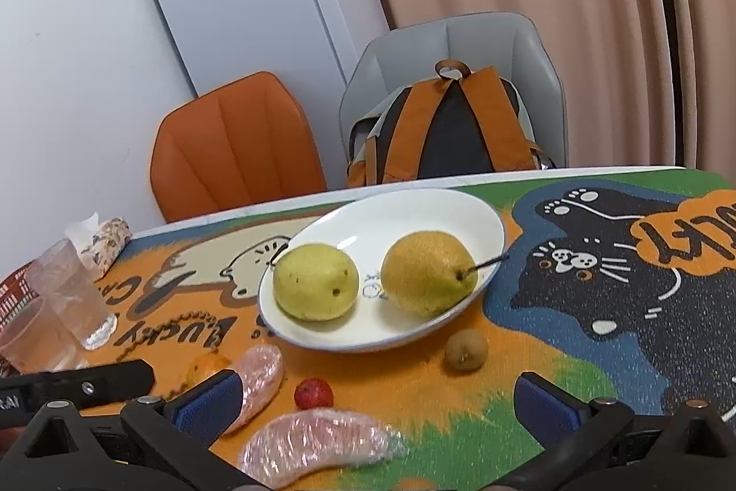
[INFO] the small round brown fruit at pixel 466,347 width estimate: 0.027 meters.
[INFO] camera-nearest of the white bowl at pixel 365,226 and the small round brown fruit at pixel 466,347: The small round brown fruit.
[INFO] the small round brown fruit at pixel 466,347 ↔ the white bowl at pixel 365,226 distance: 0.193 meters.
